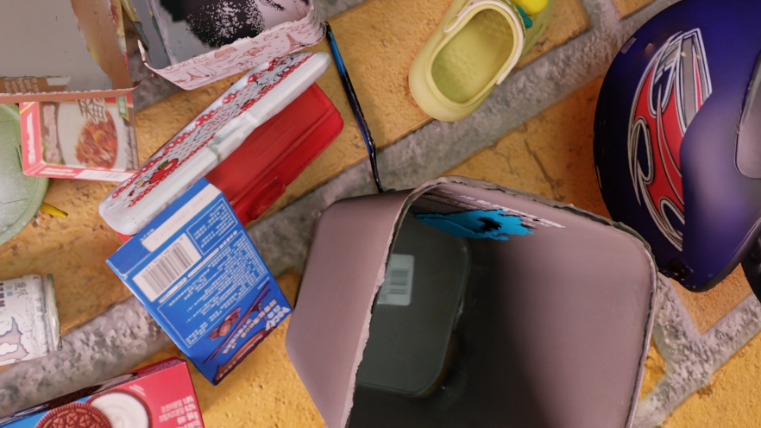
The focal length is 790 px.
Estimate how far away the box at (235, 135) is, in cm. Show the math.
Endpoints: (122, 240), (330, 56)
Physical size ≈ 21.0 cm
Size in the image = √((330 - 122)² + (240 - 56)²) = 278 px
Distance = focal length · physical size / size in the image = 790 · 21.0 / 278 = 59.7 cm
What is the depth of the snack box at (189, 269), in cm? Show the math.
Endpoints: (156, 217), (262, 340)
Physical size ≈ 11.8 cm
Size in the image = √((262 - 156)² + (340 - 217)²) = 162 px
Distance = focal length · physical size / size in the image = 790 · 11.8 / 162 = 57.5 cm
